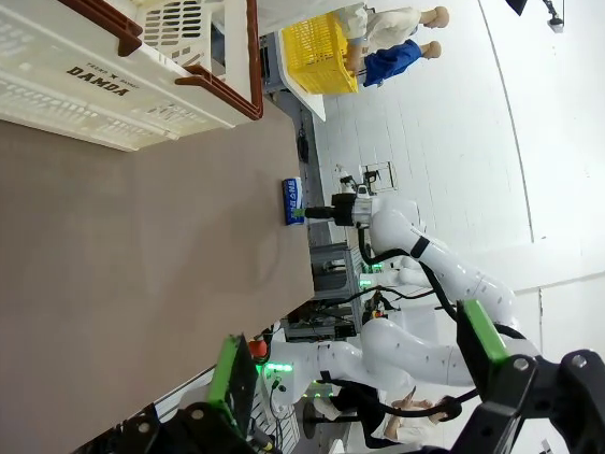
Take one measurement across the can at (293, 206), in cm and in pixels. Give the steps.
Real span ≈ 12.9 cm
Edges: (291, 179), (295, 224)
Span in pixels = √((295 − 291)² + (224 − 179)²) = 45 px
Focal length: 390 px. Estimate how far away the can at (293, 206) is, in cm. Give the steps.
Depth = focal length × real span / span in pixels = 390 × 12.9 / 45 = 111.8 cm
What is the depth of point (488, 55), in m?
4.427
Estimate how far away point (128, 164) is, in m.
0.471
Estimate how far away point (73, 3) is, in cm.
16.3
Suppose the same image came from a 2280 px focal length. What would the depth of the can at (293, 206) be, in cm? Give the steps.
Depth = focal length × real span / span in pixels = 2280 × 12.9 / 45 = 653.6 cm
